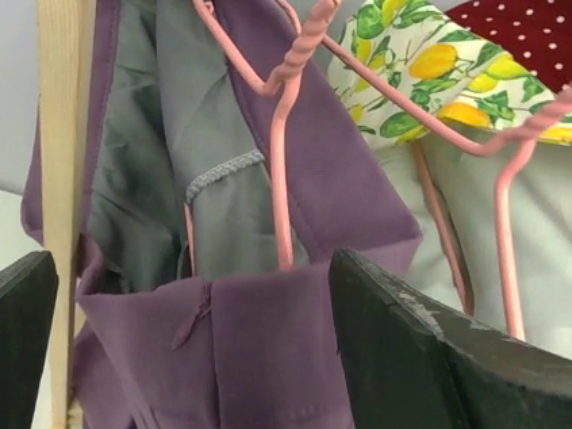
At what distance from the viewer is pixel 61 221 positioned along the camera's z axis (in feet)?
0.705

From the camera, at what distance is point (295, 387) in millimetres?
169

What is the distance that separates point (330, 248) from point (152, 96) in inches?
6.80

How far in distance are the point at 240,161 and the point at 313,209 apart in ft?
0.124

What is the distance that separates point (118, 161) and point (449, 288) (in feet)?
0.641

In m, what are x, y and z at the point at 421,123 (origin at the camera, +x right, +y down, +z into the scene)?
(0.058, -0.040, 0.267)

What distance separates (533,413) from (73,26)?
13.4 centimetres

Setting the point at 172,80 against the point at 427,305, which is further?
the point at 172,80

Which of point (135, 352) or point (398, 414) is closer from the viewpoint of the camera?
point (398, 414)

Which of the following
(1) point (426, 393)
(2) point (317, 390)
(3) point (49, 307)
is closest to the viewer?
(1) point (426, 393)

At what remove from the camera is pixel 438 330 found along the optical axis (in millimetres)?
96

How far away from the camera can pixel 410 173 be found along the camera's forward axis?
0.290 m

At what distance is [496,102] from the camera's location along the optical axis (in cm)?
25.7

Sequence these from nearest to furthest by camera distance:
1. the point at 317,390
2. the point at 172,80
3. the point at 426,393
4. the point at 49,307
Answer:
1. the point at 426,393
2. the point at 49,307
3. the point at 317,390
4. the point at 172,80

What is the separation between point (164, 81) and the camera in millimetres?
270

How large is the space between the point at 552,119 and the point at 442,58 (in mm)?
76

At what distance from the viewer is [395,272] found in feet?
0.656

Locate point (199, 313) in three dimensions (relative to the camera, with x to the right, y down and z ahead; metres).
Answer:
(-0.026, 0.029, 0.170)

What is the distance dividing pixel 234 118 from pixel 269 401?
0.392 ft

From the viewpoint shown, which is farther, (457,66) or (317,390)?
(457,66)

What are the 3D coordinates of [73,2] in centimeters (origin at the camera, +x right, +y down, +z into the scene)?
(-5.4, -5.4, 13.9)

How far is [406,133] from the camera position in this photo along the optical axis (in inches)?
10.90

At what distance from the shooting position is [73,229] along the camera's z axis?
22.3cm
